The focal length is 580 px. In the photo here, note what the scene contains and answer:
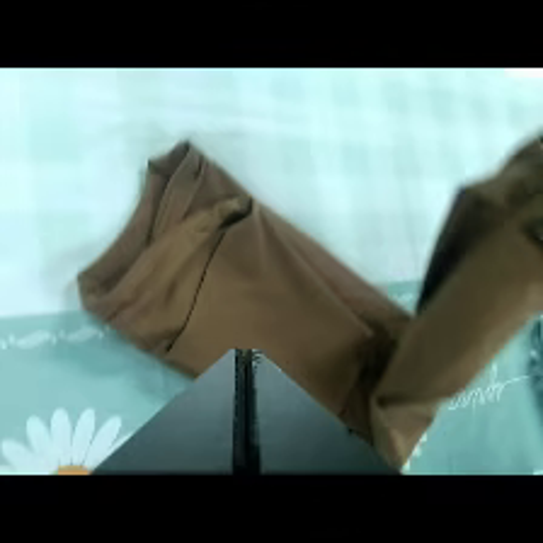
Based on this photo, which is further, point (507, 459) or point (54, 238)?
point (507, 459)

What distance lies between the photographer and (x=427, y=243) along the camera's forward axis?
632 millimetres

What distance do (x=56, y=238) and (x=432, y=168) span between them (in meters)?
0.43

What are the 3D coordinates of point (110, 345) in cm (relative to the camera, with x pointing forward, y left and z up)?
(43.4, 10.6, -4.8)

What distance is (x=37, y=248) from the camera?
1.371 ft

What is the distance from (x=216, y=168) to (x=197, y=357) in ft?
0.53

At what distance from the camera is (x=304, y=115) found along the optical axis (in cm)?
57.1

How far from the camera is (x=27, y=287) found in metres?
0.41

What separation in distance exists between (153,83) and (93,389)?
0.835ft

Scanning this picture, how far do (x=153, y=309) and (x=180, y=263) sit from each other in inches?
1.68

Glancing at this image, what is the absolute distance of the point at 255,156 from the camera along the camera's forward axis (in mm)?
532

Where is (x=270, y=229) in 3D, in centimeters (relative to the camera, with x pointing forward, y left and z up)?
(50.7, -1.5, 4.5)

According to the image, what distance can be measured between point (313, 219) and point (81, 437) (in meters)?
0.29

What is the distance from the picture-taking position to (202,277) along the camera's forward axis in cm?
47.7

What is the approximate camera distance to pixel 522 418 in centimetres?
66.2

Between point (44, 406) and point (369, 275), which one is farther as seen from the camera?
point (369, 275)

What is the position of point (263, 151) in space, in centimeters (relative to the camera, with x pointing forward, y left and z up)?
(53.7, -0.9, 11.9)

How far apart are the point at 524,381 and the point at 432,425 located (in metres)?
0.16

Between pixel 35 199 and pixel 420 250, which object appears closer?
pixel 35 199

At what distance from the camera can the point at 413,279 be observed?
0.61m

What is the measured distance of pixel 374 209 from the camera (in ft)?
1.97
